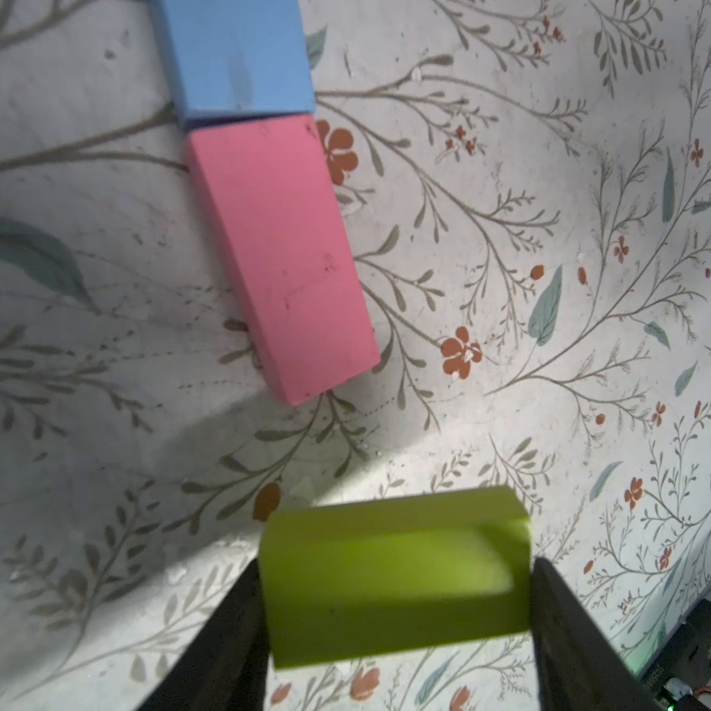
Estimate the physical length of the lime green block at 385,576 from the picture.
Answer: It measures roughly 5.8 cm.
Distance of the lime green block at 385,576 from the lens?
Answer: Looks like 8.4 cm.
